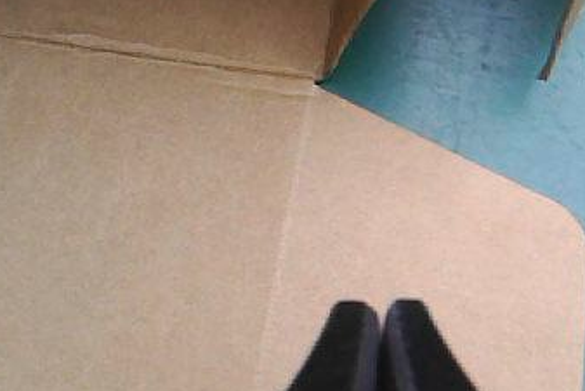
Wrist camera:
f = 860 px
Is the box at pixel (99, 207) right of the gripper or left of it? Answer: Left.
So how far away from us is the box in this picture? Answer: 0.27 meters.
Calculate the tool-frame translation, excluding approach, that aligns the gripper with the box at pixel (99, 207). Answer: Left: 0.09 meters, then down: 0.05 meters.
